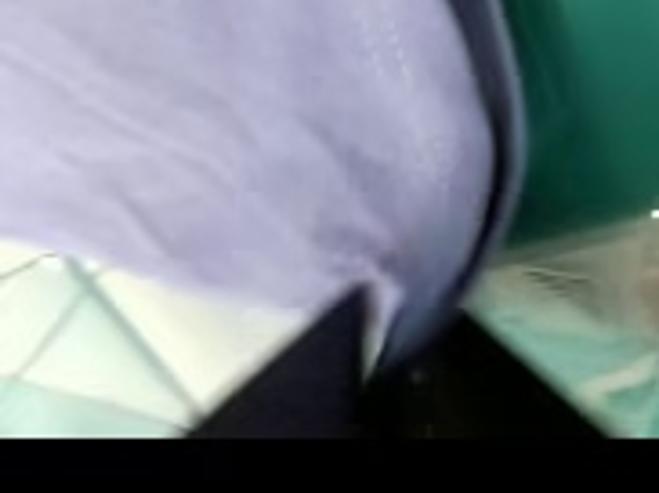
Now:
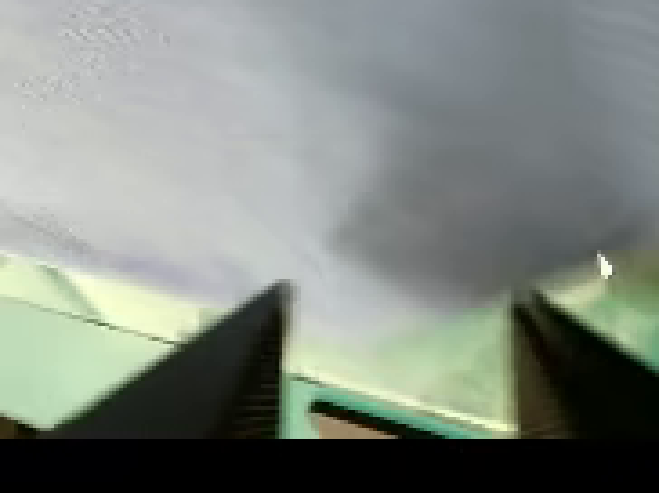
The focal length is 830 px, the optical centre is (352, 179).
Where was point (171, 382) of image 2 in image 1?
on the gripper
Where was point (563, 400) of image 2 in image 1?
on the gripper
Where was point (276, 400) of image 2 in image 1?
on the gripper
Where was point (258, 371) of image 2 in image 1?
on the gripper
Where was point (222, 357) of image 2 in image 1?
on the gripper
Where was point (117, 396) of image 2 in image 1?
on the gripper
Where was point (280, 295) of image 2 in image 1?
on the gripper
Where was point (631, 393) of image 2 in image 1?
on the gripper
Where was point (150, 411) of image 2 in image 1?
on the gripper
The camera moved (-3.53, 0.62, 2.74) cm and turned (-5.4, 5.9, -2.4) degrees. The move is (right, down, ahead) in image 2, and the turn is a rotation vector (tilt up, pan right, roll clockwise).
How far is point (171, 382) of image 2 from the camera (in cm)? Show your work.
Match in image 1: it moves with the camera, so can't triangulate
Estimated depth ≈ 12.0 cm
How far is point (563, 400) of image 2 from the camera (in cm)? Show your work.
Match in image 1: it moves with the camera, so can't triangulate
Estimated depth ≈ 12.6 cm
